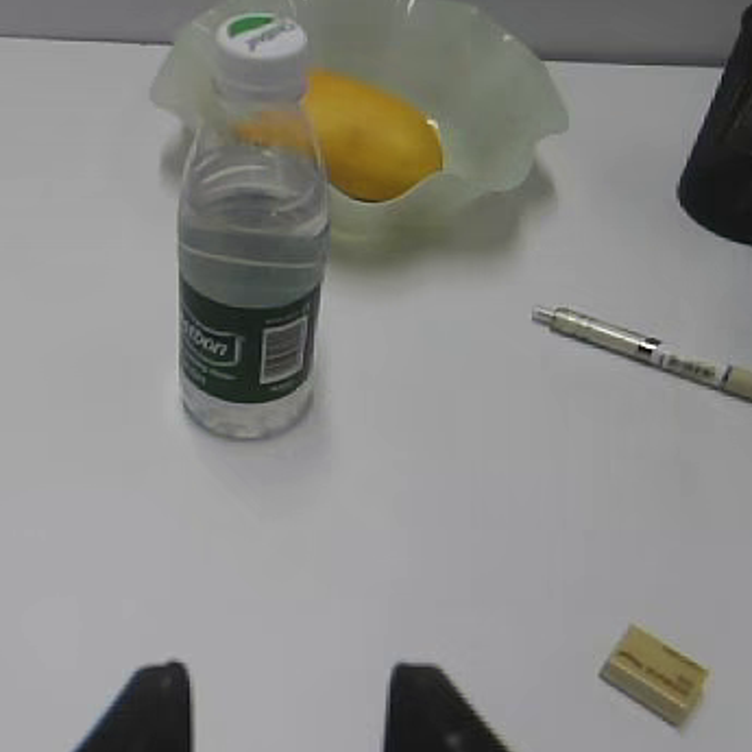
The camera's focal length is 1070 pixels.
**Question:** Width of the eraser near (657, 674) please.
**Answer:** 2.2 cm

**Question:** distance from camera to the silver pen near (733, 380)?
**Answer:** 50.2 cm

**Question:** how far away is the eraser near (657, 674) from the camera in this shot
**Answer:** 39.0 cm

